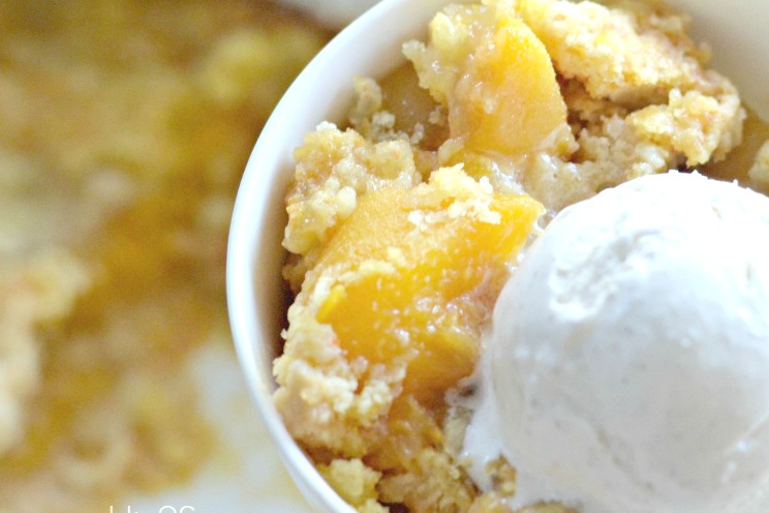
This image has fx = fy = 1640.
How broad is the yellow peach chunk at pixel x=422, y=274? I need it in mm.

A grasp on the yellow peach chunk at pixel x=422, y=274 requires a jaw opening of about 31 mm.

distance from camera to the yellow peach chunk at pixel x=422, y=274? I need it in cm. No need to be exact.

The yellow peach chunk at pixel x=422, y=274 lies at roughly 24 cm from the camera.

